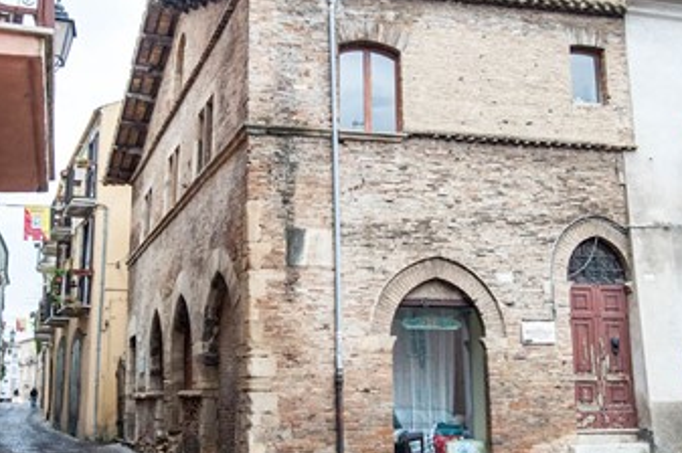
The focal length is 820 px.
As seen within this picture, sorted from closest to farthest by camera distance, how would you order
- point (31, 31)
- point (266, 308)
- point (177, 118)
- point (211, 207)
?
point (31, 31) → point (266, 308) → point (211, 207) → point (177, 118)

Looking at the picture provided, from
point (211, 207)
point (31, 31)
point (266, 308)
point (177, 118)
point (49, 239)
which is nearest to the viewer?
point (31, 31)

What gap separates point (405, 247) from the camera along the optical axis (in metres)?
11.7

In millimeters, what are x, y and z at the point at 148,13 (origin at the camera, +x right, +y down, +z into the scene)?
(-3819, -4233, 16331)

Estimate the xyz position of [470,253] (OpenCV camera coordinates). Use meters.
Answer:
(1.88, 0.40, 11.95)

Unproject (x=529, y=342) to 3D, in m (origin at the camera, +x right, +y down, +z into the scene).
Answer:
(2.72, 1.69, 11.91)

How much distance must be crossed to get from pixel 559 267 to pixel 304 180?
13.2ft

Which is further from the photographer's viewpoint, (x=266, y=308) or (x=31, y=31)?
(x=266, y=308)

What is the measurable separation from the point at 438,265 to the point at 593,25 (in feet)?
16.0

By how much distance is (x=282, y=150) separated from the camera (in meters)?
11.5

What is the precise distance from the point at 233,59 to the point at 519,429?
6955 millimetres

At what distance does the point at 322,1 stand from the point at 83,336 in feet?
59.7

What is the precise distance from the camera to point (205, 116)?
14564 mm

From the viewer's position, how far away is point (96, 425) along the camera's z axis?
23.5 metres

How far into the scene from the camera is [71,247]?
31193 millimetres

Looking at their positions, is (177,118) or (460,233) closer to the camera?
(460,233)

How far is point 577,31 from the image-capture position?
520 inches

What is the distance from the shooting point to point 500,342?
1181cm

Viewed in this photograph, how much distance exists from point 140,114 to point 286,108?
382 inches

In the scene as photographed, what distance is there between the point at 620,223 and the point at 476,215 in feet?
7.84

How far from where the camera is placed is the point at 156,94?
64.2 ft

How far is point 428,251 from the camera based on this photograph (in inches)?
464

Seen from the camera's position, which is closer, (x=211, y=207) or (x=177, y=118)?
(x=211, y=207)
